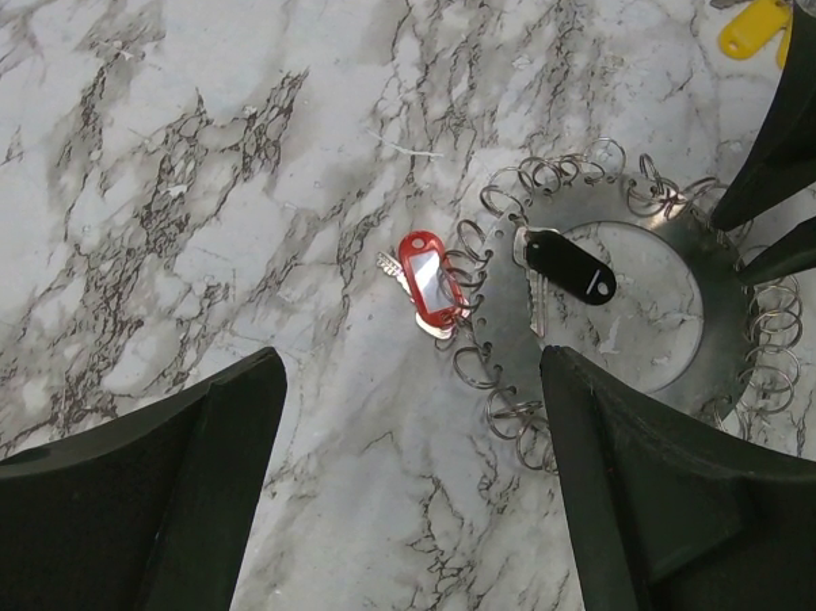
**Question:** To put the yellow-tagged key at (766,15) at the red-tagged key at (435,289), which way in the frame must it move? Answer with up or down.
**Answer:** down

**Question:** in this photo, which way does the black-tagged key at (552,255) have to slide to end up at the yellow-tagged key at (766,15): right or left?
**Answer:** right

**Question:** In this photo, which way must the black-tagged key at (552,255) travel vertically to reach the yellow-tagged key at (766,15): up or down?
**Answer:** up

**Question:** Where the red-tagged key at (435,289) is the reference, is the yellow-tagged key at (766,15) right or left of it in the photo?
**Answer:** right

